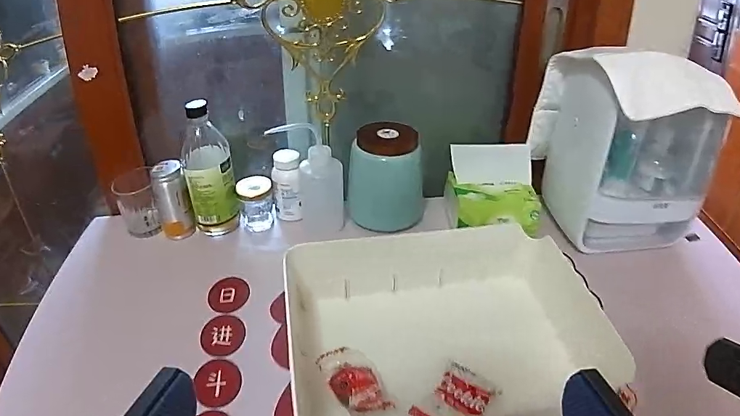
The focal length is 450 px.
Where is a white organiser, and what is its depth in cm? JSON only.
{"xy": [639, 162], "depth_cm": 53.9}
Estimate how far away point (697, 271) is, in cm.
58.6
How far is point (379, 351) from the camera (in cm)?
47.8
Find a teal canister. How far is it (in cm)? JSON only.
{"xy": [386, 177], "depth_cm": 58.6}
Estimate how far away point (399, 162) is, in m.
0.576
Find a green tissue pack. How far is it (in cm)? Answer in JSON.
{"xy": [494, 195], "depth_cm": 61.2}
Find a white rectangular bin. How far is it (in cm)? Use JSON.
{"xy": [554, 306], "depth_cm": 49.7}
